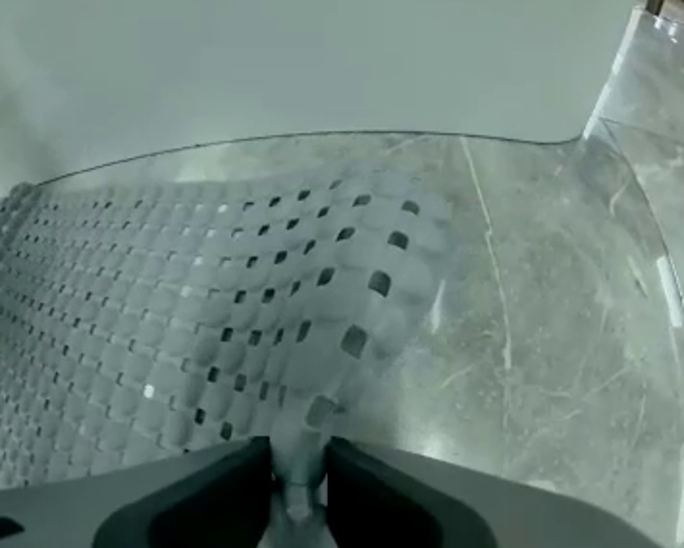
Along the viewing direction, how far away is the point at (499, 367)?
Approximately 16.1 cm
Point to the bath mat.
(180, 313)
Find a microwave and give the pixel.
Microwave not visible
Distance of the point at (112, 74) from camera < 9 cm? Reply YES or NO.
NO
